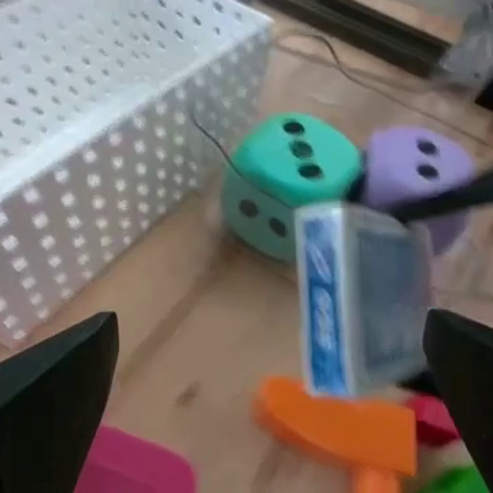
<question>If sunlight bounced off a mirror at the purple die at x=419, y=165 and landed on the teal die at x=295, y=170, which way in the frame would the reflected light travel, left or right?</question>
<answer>left</answer>
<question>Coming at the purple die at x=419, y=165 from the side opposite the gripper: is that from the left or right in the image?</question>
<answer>right</answer>
